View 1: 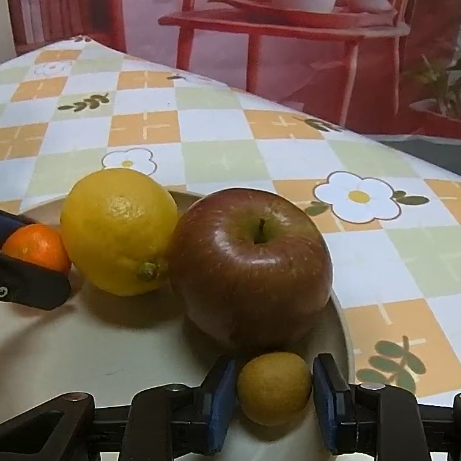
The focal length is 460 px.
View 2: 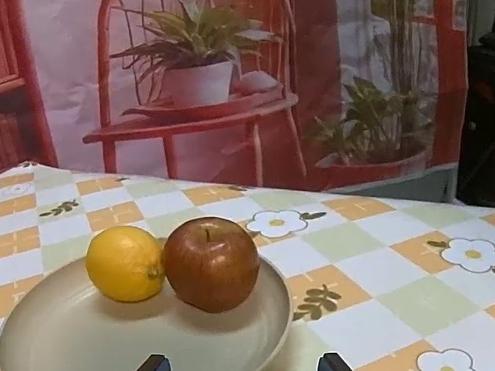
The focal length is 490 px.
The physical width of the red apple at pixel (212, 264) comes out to 65 mm.
